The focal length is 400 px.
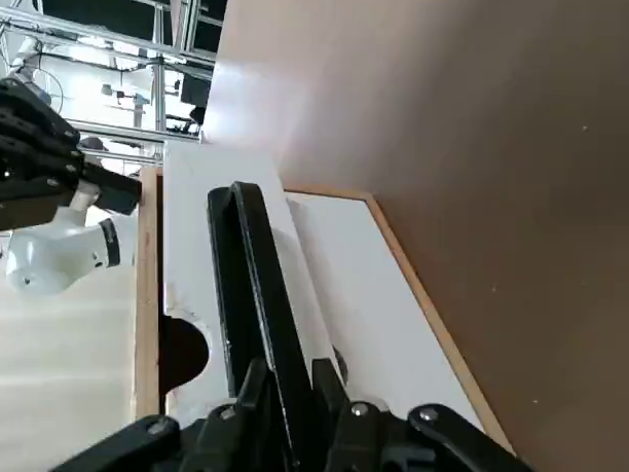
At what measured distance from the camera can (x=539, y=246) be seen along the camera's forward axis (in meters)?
0.228

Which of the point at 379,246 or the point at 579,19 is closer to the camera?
the point at 579,19

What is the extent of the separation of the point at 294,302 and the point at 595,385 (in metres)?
0.157

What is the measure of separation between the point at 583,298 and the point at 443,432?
15.3cm

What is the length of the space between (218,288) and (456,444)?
126 millimetres

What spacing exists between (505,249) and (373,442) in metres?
0.192

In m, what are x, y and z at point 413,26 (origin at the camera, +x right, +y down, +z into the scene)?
(0.087, -0.184, 0.346)

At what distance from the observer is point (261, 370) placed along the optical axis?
0.139 meters

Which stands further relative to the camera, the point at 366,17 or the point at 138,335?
the point at 366,17

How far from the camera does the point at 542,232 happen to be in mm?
227

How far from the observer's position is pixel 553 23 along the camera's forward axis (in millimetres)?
228

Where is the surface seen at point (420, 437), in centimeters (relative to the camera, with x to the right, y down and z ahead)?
(2.6, 4.9, 9.6)

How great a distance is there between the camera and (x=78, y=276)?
0.716 meters

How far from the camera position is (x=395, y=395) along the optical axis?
0.232m

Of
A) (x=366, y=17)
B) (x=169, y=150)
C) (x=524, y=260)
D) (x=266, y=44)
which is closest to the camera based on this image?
(x=524, y=260)

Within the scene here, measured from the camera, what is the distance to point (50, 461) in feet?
3.470

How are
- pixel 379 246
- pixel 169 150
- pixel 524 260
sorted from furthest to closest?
pixel 379 246, pixel 169 150, pixel 524 260

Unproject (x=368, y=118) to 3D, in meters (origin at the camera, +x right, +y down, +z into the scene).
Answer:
(0.055, -0.120, 0.405)

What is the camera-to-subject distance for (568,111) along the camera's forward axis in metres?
0.217

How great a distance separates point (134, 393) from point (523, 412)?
0.701 feet

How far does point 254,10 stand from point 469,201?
757 millimetres

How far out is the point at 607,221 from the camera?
0.641ft
